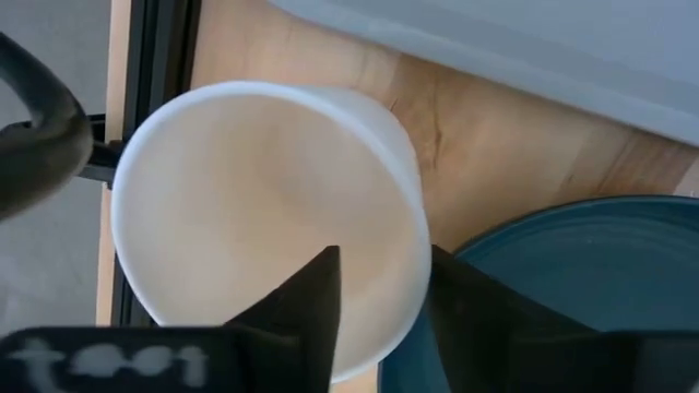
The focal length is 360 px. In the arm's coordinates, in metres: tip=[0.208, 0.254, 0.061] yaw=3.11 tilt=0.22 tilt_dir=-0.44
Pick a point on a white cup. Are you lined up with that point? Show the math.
White cup: at (268, 218)
Spot straight below the gripper: (396, 218)
Gap right in the picture ~ -0.054 m
Gap up in the picture ~ 0.000 m
Picture right, in the arm's axes = (cos(yaw), sin(yaw)) = (cos(3.11), sin(3.11)) = (-1.000, 0.032)
Picture up, in the arm's axes = (-sin(yaw), cos(yaw)) = (-0.032, -1.000)
Move = gap right * picture right + gap up * picture up = -0.054 * (-1.000, 0.032) + 0.000 * (-0.032, -1.000) = (0.054, -0.002) m
New position = tip + move = (0.208, 0.254) + (0.054, -0.002) = (0.262, 0.252) m
Distance to move = sqrt(0.054**2 + (-0.002)**2) = 0.054 m
Lined up (within 0.02 m)? 0.054 >= 0.02, so no
